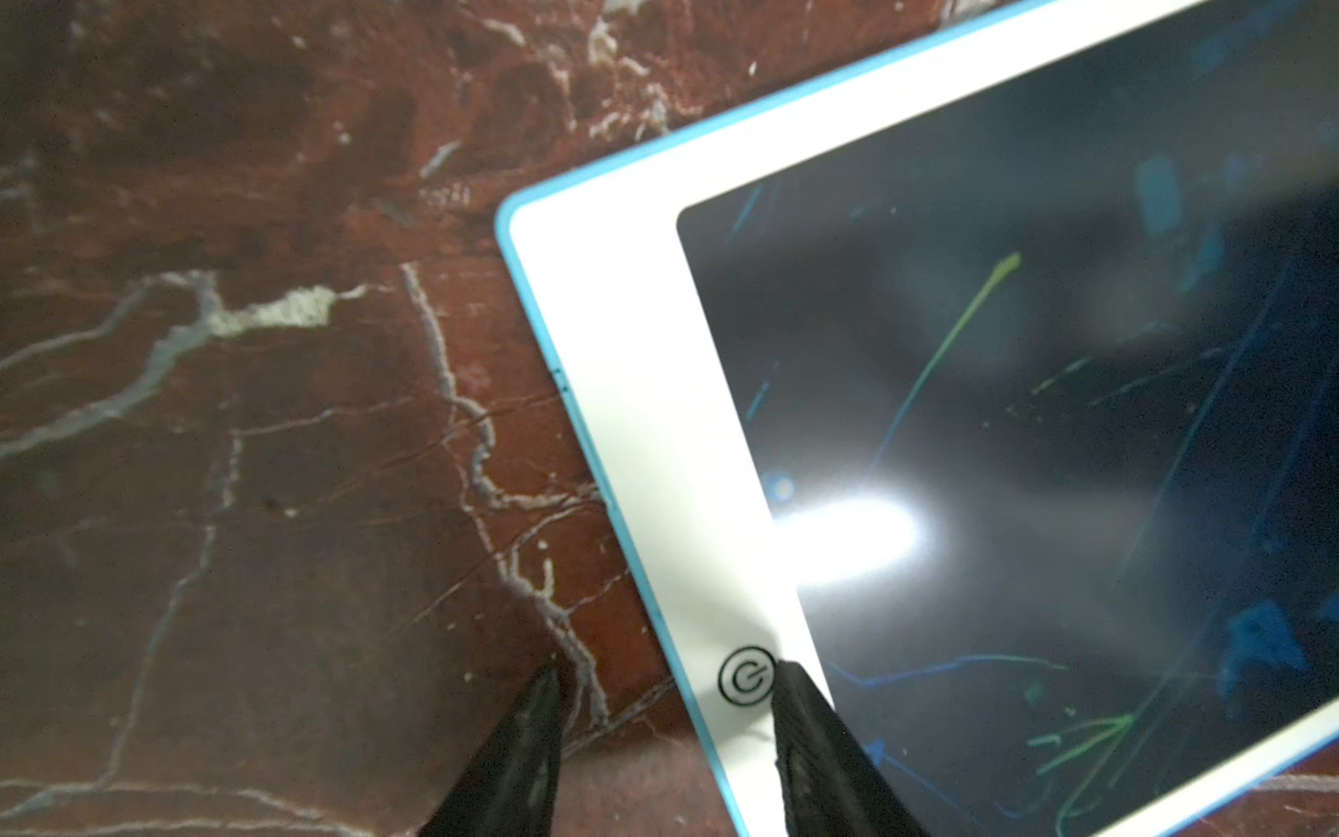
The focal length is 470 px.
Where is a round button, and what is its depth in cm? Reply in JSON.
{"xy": [745, 676], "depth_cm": 10.1}
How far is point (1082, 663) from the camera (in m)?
0.113
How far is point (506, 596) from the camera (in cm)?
9.3
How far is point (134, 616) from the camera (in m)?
0.084
